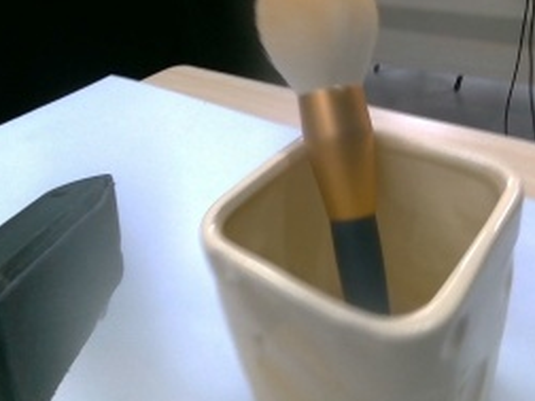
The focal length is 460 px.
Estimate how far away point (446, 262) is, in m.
0.177
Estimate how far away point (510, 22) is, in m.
1.264
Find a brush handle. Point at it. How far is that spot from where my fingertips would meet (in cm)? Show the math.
Where the fingertips would meet: pixel (334, 187), depth ≈ 11.2 cm
Brush handle: pixel (353, 232), depth ≈ 16.1 cm
Forward = object depth - fingertip depth = 16.1 - 11.2 = 4.9 cm
Right of the fingertips ≈ 1.0 cm
Down from the fingertips ≈ 1.9 cm
Total distance = sqrt(forward^2 + right^2 + down^2) = sqrt(4.9^2 + 1.0^2 + 1.9^2) = 5.3 cm
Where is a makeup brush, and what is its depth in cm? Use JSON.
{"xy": [317, 9], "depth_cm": 14.9}
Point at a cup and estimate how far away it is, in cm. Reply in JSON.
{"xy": [338, 359], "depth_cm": 11.7}
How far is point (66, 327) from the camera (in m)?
0.071
